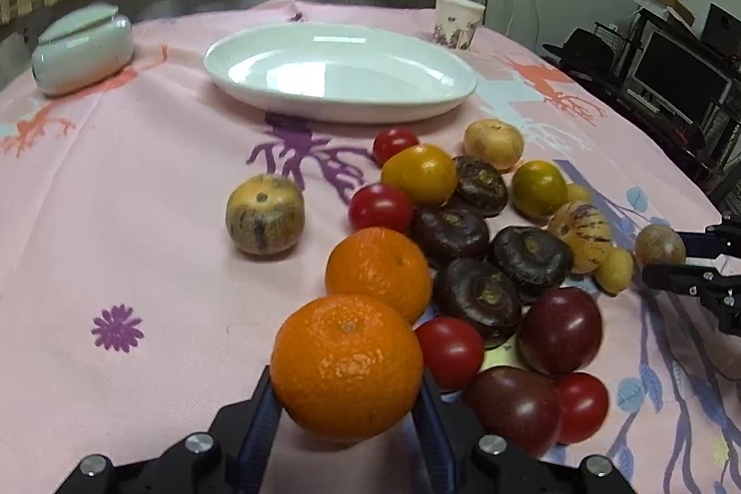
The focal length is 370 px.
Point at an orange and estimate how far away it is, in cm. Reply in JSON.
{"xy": [346, 360], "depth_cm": 9.3}
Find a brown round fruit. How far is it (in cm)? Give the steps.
Position in the image: (266, 208)
Edges: (225, 214), (304, 214)
Span in the image = 304 - 225 = 79 px
True span ≈ 3.7 cm
Depth = focal length * true span / span in the image = 370 * 3.7 / 79 = 17.3 cm
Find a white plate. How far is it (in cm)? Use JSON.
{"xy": [343, 74], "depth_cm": 32.5}
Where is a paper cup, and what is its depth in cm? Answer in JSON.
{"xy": [456, 17], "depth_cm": 39.0}
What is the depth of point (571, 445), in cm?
12.6
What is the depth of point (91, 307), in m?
0.14
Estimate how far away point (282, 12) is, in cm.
48.2
